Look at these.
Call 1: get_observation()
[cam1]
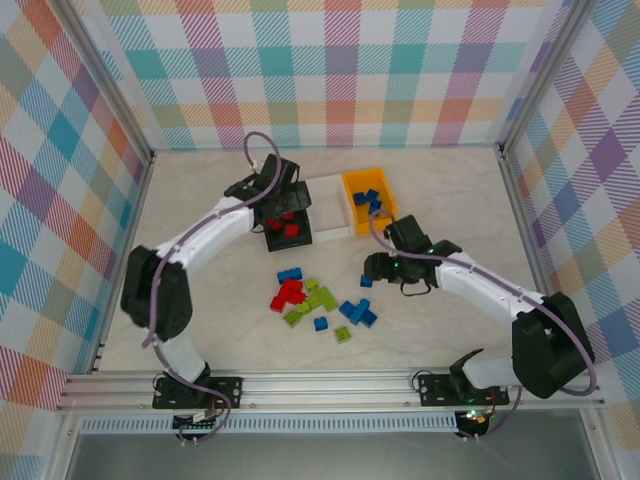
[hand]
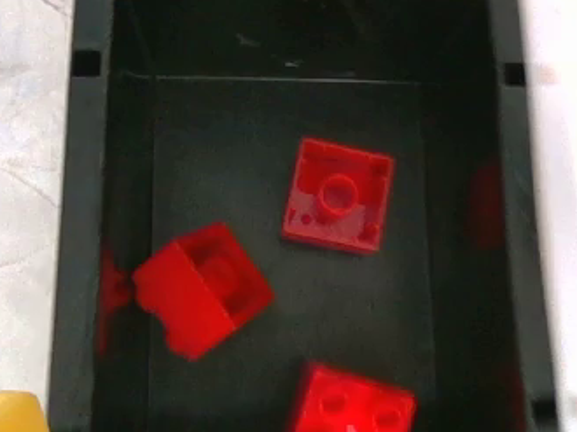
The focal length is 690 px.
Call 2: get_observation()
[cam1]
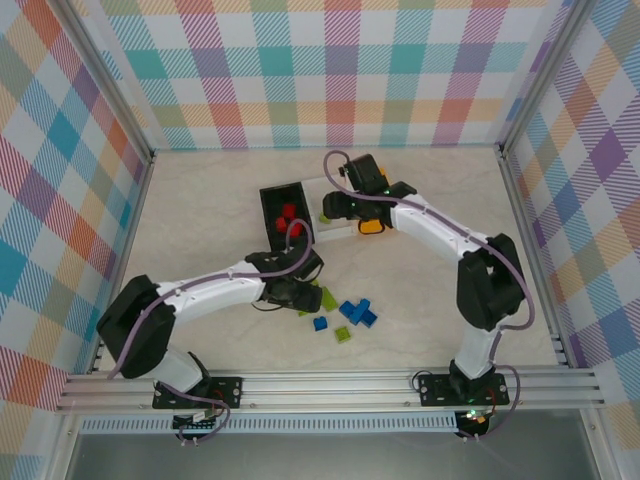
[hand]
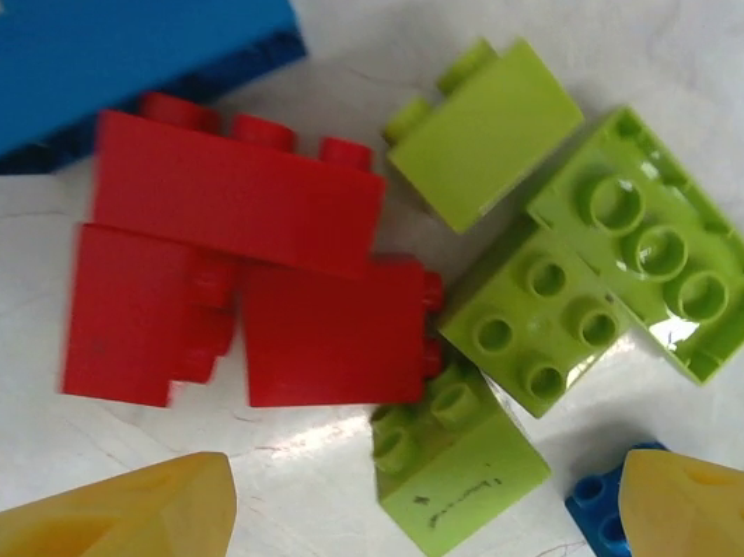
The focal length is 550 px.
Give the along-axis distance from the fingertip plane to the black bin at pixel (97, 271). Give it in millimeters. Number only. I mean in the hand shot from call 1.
66

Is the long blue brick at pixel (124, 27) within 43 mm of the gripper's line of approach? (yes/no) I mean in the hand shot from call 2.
no

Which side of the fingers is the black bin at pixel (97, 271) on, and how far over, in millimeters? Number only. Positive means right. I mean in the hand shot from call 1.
-68

